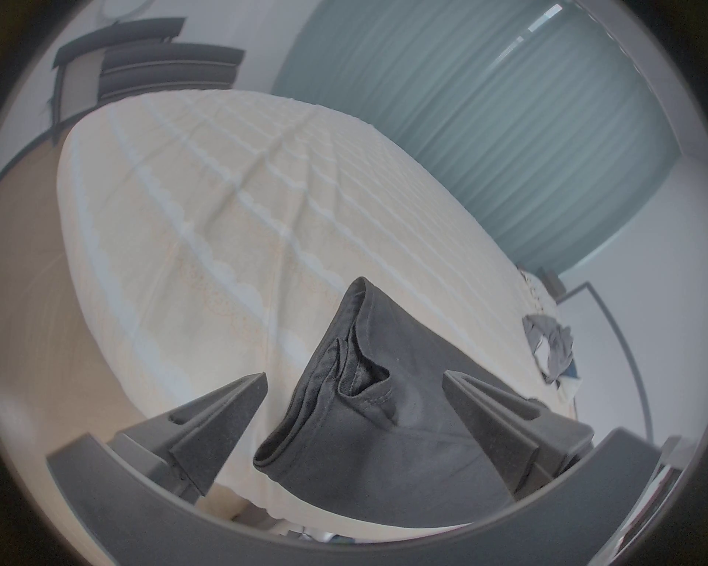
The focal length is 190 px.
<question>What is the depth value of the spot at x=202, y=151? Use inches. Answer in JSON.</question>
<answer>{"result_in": 6.9}</answer>
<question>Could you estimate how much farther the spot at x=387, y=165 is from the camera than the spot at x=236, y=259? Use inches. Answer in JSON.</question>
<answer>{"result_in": 15.8}</answer>
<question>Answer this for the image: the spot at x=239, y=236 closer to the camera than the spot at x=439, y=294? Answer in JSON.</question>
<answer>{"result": true}</answer>
